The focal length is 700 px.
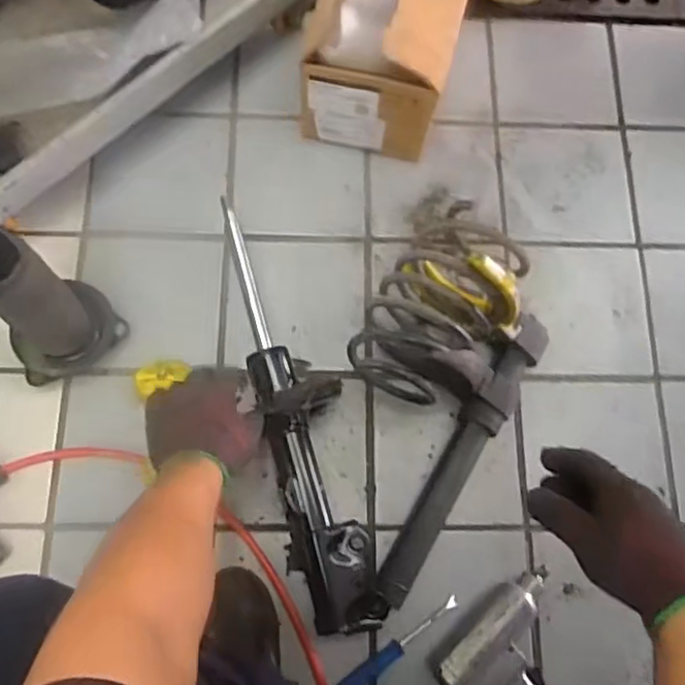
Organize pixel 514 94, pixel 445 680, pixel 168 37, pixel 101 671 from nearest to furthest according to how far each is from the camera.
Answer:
pixel 101 671 → pixel 445 680 → pixel 168 37 → pixel 514 94

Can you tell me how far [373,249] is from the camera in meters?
1.05

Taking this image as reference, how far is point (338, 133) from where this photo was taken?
1052 millimetres

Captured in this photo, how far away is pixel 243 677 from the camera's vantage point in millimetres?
736

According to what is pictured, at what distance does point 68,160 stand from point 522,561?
2.635ft

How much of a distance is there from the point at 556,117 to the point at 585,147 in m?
0.08

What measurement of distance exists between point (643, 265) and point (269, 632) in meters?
0.76

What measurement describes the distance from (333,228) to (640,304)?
1.591 feet

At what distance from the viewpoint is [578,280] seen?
1.04 m

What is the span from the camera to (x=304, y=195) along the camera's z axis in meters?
1.10

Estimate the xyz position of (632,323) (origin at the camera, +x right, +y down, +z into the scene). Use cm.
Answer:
(44.2, -2.9, 107.2)

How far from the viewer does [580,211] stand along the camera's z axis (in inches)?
44.15

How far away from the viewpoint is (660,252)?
3.646 feet

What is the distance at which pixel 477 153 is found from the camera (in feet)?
3.77

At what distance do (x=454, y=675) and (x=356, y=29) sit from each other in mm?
821

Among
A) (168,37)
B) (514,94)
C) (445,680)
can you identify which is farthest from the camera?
(514,94)

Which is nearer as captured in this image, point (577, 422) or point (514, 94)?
point (577, 422)

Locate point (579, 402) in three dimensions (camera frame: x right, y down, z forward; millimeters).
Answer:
(351, 90, 1045)

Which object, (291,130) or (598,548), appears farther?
(291,130)

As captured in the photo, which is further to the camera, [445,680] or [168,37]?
[168,37]

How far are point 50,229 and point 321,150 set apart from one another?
1.415ft

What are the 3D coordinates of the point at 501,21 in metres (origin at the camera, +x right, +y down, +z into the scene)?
(0.270, -0.545, 1.194)

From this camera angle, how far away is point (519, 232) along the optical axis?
1111 millimetres
